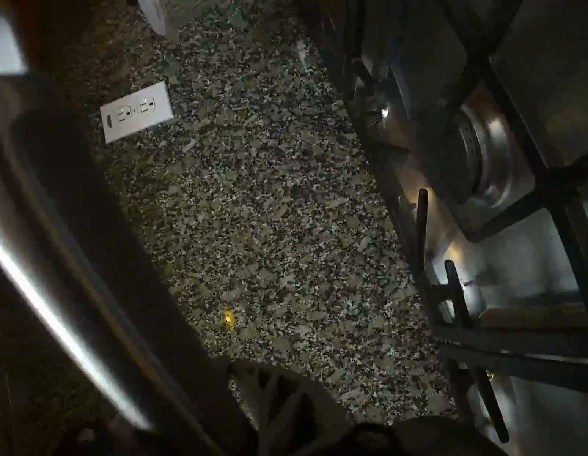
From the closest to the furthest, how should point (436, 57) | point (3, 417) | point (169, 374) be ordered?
point (169, 374) < point (436, 57) < point (3, 417)

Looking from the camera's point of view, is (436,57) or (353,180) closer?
(436,57)

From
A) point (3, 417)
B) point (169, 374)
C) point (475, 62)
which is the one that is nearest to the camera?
point (169, 374)

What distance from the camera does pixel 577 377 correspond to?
173 millimetres

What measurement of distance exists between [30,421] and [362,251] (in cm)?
50.9

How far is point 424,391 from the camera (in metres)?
0.42

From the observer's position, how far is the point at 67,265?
56 mm

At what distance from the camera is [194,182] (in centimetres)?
50.3

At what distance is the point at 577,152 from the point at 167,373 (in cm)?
17.6

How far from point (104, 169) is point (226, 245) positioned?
227 mm

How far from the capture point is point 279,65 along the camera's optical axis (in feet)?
1.79

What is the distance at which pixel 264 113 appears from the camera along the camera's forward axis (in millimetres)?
526

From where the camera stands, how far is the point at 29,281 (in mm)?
55

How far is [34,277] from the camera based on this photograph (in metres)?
0.06

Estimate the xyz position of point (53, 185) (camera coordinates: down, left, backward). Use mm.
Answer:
(-8, 39, -55)

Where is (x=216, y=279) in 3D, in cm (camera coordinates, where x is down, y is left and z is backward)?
(6.4, 9.8, -46.5)

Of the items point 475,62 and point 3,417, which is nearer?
point 475,62

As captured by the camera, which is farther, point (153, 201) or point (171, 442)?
point (153, 201)

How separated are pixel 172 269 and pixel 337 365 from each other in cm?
24.2

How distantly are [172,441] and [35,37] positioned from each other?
2.547 ft

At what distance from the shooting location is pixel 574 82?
140mm

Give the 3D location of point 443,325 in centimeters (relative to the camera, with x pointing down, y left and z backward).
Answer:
(8.9, -14.1, -34.9)

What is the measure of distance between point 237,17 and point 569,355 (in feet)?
1.98
